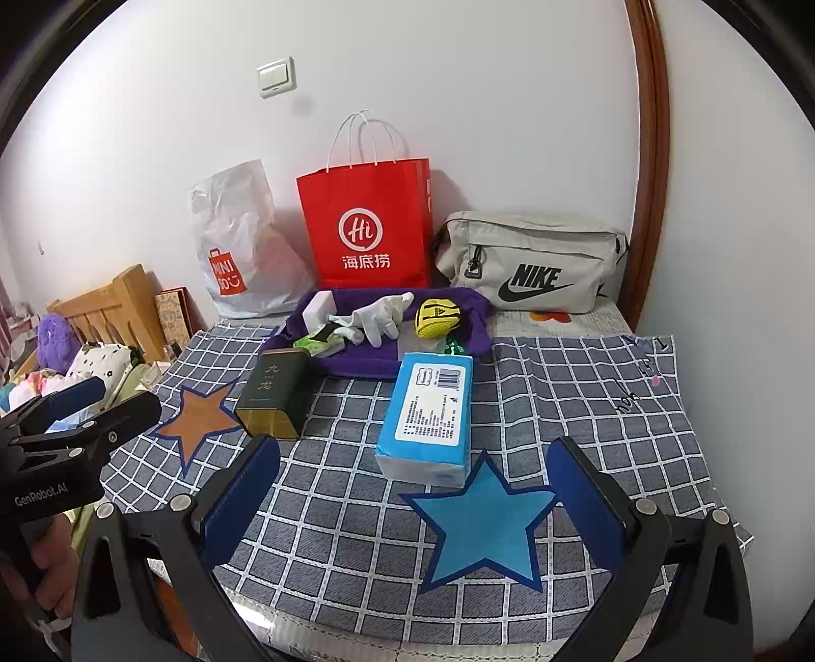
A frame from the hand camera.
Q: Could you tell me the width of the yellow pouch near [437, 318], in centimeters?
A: roughly 7.6 cm
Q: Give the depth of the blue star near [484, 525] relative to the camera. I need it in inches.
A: roughly 10.8 in
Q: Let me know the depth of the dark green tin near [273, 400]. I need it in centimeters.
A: roughly 35.1 cm
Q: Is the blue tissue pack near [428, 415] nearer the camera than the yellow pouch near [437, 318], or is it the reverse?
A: the blue tissue pack
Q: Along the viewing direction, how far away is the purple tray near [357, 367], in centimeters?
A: roughly 44.0 cm
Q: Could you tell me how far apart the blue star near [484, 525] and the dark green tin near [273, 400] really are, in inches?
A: roughly 10.9 in
